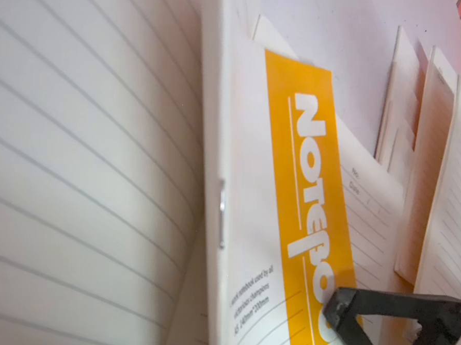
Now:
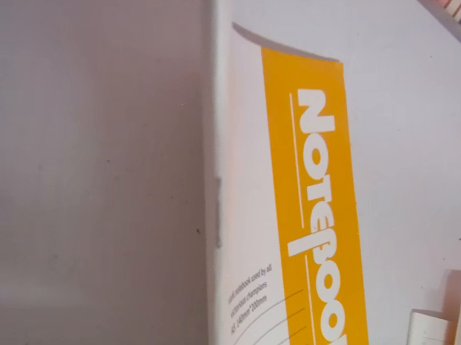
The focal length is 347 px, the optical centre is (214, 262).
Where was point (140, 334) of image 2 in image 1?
out of view
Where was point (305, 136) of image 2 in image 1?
moved
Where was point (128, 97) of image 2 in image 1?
out of view
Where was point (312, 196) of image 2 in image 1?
moved
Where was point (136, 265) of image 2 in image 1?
out of view
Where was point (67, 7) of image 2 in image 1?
out of view
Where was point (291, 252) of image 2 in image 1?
moved
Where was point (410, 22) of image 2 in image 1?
out of view
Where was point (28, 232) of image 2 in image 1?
out of view
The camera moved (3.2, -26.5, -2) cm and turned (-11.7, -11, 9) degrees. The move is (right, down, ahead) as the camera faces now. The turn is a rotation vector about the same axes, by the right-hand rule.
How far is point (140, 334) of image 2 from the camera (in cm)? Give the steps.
In image 1: out of view, so can't triangulate
Depth by eye ≈ 11.7 cm
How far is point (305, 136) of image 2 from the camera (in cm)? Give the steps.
In image 1: it moved, so can't triangulate
Depth by eye ≈ 15.3 cm
